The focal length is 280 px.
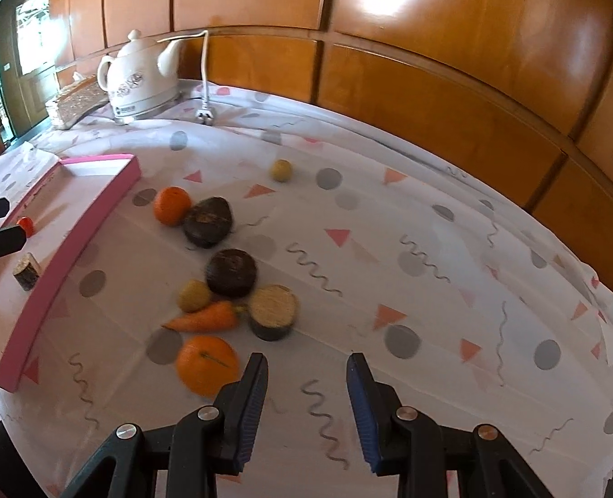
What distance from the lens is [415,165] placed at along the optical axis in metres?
0.356

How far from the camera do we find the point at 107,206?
25.4 centimetres

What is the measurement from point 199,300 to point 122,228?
143mm

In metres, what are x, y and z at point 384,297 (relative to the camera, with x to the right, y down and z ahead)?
(0.069, 0.042, 0.235)

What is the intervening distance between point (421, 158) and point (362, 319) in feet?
0.906

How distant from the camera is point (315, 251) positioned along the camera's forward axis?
0.855ft

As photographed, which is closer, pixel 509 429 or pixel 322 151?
pixel 509 429

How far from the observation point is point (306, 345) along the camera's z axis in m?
0.199

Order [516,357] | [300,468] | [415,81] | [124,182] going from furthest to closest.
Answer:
[415,81] → [124,182] → [516,357] → [300,468]

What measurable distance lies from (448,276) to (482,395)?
0.411 feet

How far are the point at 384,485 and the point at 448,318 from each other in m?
0.156

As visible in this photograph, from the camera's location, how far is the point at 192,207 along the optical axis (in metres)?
0.246

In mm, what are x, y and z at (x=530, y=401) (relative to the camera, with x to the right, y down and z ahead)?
(217, 135, 170)

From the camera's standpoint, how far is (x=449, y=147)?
1.174 feet

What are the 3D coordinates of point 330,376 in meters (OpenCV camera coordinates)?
(0.018, 0.091, 0.185)

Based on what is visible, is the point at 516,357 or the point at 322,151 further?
the point at 322,151

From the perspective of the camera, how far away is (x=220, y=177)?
1.035ft

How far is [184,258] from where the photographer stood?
0.234 m

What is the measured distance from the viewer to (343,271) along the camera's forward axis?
9.80 inches

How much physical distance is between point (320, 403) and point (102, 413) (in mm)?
164

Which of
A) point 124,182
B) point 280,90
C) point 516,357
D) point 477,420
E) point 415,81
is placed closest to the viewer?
point 477,420

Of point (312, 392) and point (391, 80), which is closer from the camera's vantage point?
point (312, 392)

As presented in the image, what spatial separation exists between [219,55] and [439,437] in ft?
2.038
